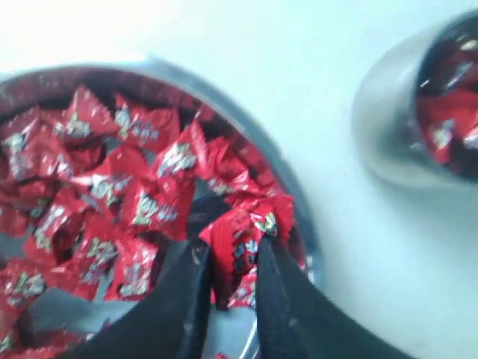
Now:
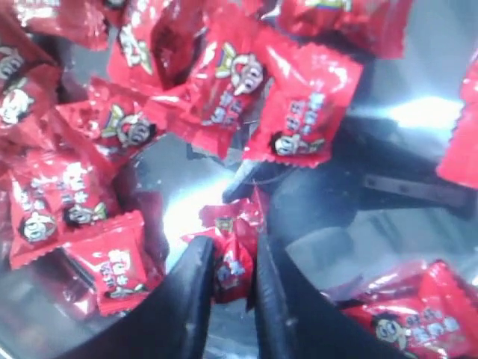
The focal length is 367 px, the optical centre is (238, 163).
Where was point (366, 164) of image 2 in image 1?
hidden
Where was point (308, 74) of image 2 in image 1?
[134, 253]
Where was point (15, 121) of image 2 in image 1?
out of view
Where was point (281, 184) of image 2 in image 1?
hidden
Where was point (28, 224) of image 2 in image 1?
out of view
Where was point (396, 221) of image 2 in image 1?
hidden
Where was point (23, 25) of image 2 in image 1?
out of view
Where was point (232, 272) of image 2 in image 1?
out of view
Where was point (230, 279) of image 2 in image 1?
out of view
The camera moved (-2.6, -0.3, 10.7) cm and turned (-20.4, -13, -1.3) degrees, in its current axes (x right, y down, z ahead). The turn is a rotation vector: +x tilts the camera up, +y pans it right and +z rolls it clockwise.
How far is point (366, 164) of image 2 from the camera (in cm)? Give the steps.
Match in image 1: hidden, so can't triangulate
Depth by eye ≈ 11.8 cm
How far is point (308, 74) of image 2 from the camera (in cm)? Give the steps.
Match in image 1: (134, 253)
Lens distortion: small
With the camera's turn undone = (134, 253) rotated by (20.4, 13, 1.3) degrees = (222, 118)
Shift in x = 222 - 308 = -86 px
Pixels from centre = 222 - 238 = -16 px
Depth = (focal length * move right - pixels from centre * move ahead) / shift = (367 * (-2.6) - (-16) * 10.7) / (-86) = (-954.2 - (-171.2)) / (-86) = -783 / (-86) = 9.1 cm
